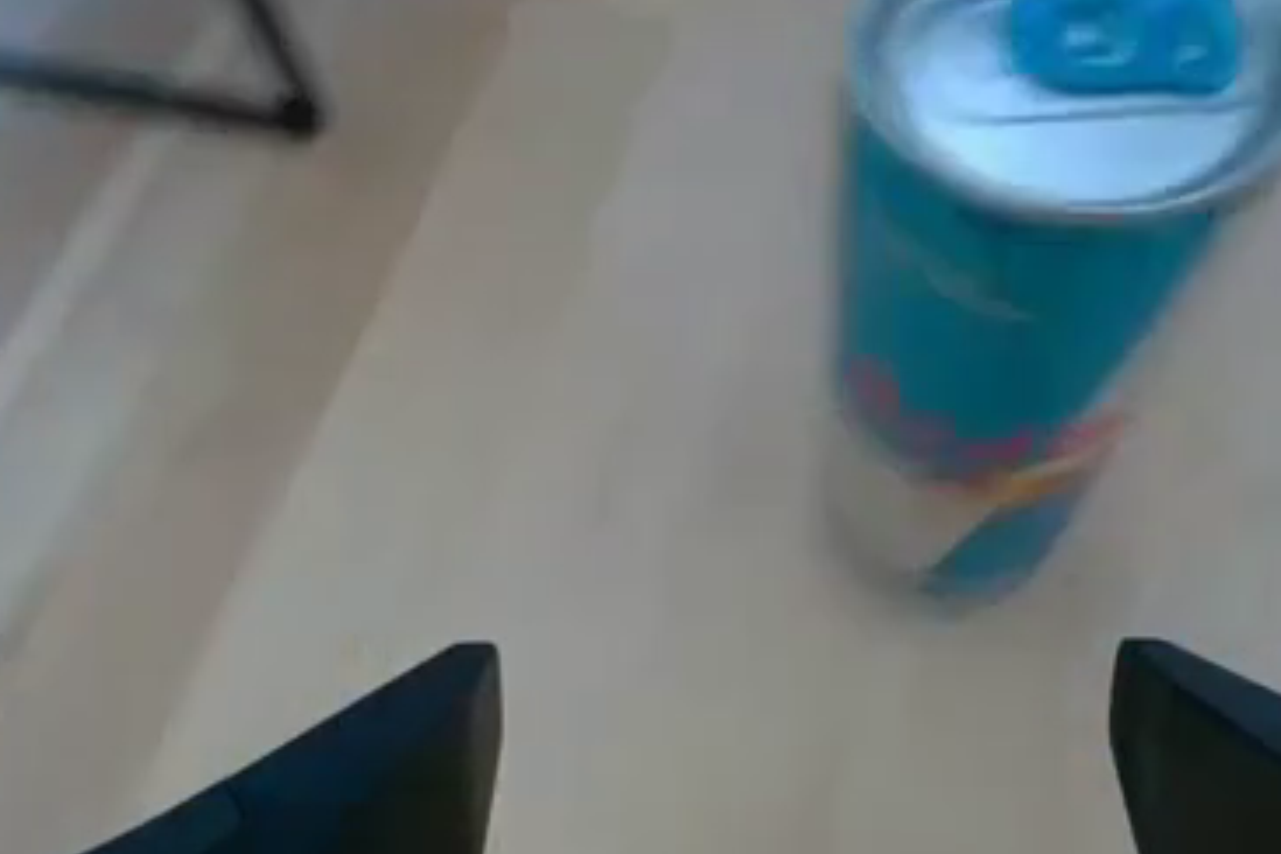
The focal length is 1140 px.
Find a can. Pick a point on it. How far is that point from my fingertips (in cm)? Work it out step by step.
Where the fingertips would meet: pixel (791, 690), depth ≈ 11.0 cm
Can: pixel (1083, 43), depth ≈ 13.0 cm
Forward = object depth − fingertip depth = 13.0 − 11.0 = 2.0 cm
Right of the fingertips ≈ 3.6 cm
Down from the fingertips ≈ -7.1 cm
Distance = √(forward² + right² + down²) = √(2.0² + 3.6² + (-7.1)²) = 8.2 cm
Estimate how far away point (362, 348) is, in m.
0.282
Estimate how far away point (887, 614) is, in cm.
24.0
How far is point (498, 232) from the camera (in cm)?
29.2
